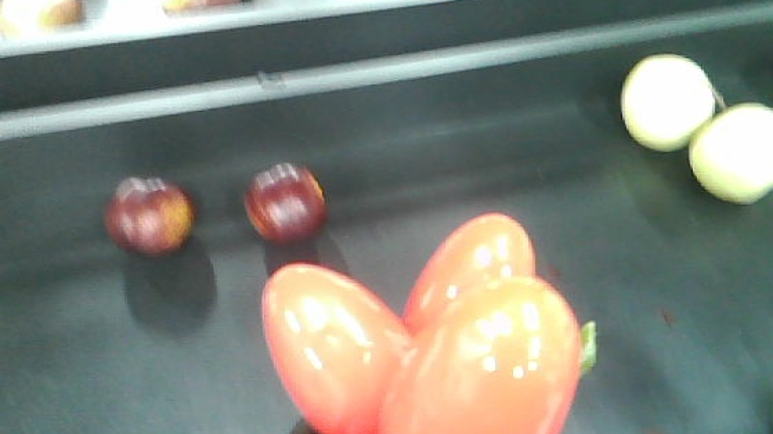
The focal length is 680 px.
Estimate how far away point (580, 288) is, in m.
0.56
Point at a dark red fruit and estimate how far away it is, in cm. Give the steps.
Location: (284, 199)
Opposite edges: (250, 221), (320, 186)
Span in the image = sqrt((320 - 250)^2 + (221 - 186)^2) = 78 px
Real span ≈ 6.2 cm
Distance from the camera = focal length * real span / span in the image = 680 * 6.2 / 78 = 54.1 cm
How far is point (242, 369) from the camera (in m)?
0.50
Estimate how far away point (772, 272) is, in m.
0.58
